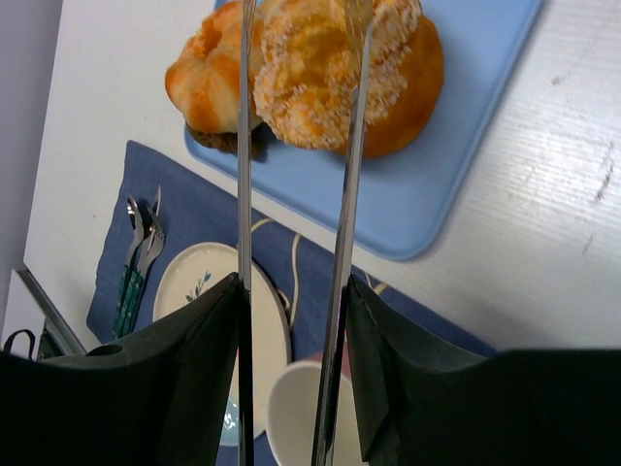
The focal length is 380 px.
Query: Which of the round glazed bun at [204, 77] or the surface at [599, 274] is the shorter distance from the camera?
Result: The surface at [599, 274].
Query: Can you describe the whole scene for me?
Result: A gripper with two long metal fingers is reaching over a pale table toward some bread buns on a blue tray. Below the tray is a dark blue cloth with cutlery and a pale round plate on it. A white rounded item sits near the bottom, partly hidden by the gripper.
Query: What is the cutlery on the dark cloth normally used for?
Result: It is used for eating food.
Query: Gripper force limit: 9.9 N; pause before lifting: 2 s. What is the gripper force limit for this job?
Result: 9.9 N
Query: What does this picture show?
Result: It shows a two-fingered gripper over bread buns on a blue tray, with cutlery and a plate on a dark blue cloth nearby.
